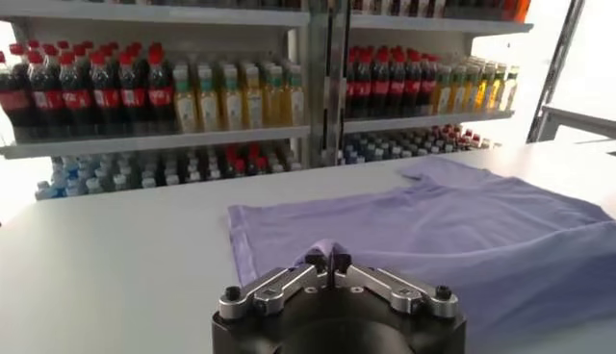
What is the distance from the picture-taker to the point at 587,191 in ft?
1.863

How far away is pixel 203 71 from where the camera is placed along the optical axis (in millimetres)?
964

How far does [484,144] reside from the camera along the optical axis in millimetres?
1475

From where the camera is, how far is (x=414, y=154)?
137.2cm

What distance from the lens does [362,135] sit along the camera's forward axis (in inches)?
56.71

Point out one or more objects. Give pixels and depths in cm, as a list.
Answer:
- shirt [433,226]: 44.3 cm

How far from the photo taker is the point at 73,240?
39.3 cm

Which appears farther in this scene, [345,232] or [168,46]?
[168,46]

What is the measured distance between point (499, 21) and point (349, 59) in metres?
0.663

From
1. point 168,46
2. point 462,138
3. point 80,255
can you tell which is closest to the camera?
point 80,255

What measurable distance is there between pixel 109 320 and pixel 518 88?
1.663 meters

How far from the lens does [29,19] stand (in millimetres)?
1031

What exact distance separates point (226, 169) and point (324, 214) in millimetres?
742

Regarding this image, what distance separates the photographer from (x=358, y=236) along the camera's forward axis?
16.69 inches

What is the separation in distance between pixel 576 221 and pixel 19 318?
26.76 inches

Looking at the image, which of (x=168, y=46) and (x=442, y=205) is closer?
(x=442, y=205)

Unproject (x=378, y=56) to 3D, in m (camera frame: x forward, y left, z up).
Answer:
(1.169, -0.261, 0.465)

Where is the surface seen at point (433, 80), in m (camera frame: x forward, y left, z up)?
(1.227, -0.487, 0.395)
